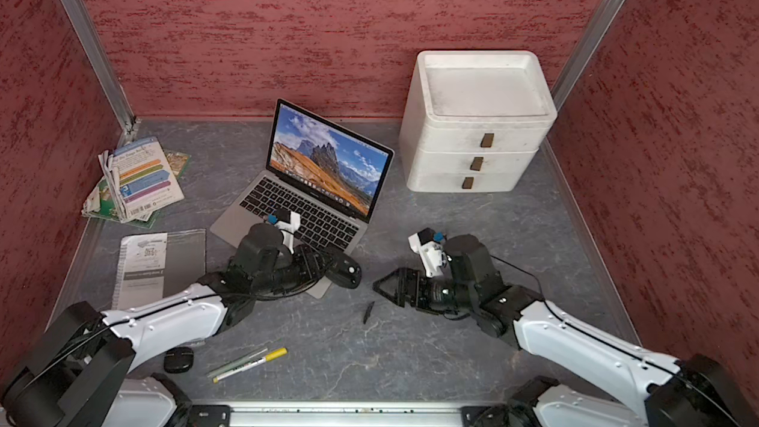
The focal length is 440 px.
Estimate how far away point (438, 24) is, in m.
1.037
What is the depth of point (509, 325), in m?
0.604
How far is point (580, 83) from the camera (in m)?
1.118
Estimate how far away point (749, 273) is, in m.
0.676
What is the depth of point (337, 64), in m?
1.126
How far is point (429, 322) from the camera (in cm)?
87.5
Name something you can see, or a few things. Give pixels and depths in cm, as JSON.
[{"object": "colourful folded leaflets", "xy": [140, 179], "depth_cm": 107.8}, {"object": "white three-drawer storage unit", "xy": [476, 120], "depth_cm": 89.9}, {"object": "green white pen", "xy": [249, 356], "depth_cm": 81.9}, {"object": "white printed paper sheet", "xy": [141, 275], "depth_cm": 92.0}, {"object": "small black round object", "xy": [177, 359], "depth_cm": 81.1}]
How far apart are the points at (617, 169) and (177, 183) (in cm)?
102.6
